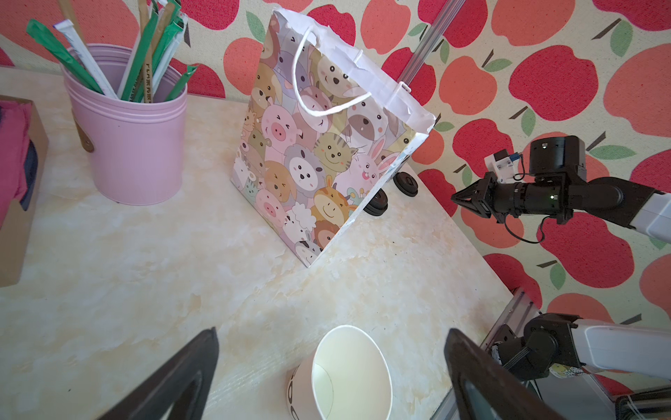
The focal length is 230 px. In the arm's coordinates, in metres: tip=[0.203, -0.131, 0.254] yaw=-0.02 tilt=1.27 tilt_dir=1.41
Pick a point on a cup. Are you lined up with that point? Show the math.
Cup: at (348, 375)
Going straight down, the gripper lands at: (231, 412)
Error right in the picture ≈ 0.131 m
Error up in the picture ≈ 0.036 m
Picture right, in the arm's axes = (cos(yaw), sin(yaw)) = (cos(-0.02), sin(-0.02)) = (1.000, -0.020)
Picture up, in the arm's axes = (-sin(yaw), cos(yaw)) = (0.020, 1.000)
Move = error right × picture right + error up × picture up = 0.131 × (1.000, -0.020) + 0.036 × (0.020, 1.000) = (0.132, 0.033) m
Goal = tip + move = (0.203, -0.131) + (0.132, 0.033) = (0.335, -0.098) m
Length of the move = √(0.132² + 0.033²) = 0.136 m
Lined up (within 0.02 m)? 0.136 ≥ 0.02, so no
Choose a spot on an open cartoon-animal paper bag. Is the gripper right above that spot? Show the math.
Open cartoon-animal paper bag: at (318, 156)
Going straight down, the gripper lands at: (231, 412)
Error right in the picture ≈ 0.021 m
Error up in the picture ≈ 0.224 m
Picture right, in the arm's axes = (cos(yaw), sin(yaw)) = (cos(-0.02), sin(-0.02)) = (1.000, -0.020)
Picture up, in the arm's axes = (-sin(yaw), cos(yaw)) = (0.020, 1.000)
Move = error right × picture right + error up × picture up = 0.021 × (1.000, -0.020) + 0.224 × (0.020, 1.000) = (0.025, 0.224) m
Goal = tip + move = (0.203, -0.131) + (0.025, 0.224) = (0.228, 0.093) m
Length of the move = √(0.025² + 0.224²) = 0.225 m
Lined up (within 0.02 m)? 0.225 ≥ 0.02, so no
